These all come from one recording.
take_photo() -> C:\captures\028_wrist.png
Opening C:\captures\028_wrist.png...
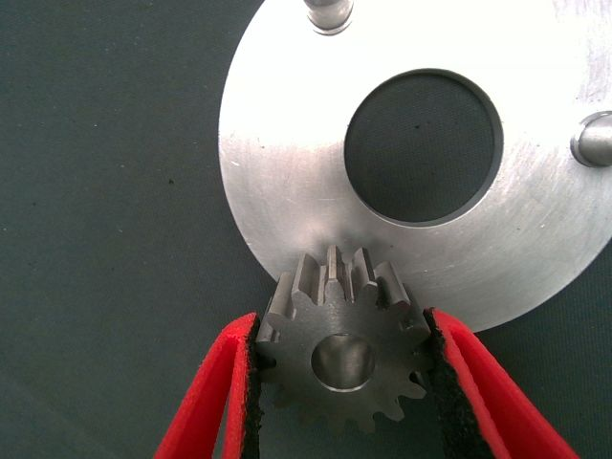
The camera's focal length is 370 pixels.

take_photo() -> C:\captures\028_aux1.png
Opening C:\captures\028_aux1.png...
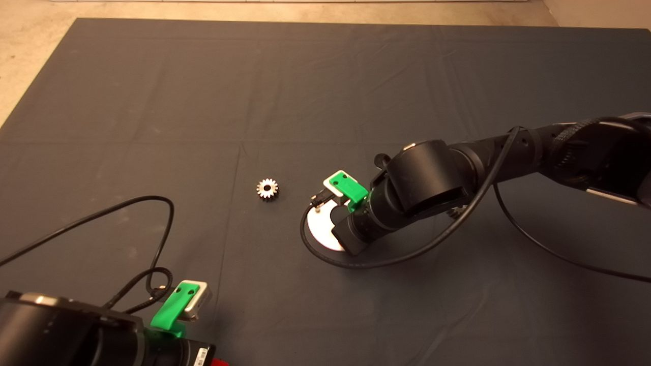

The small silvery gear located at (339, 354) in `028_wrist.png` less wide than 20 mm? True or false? False.
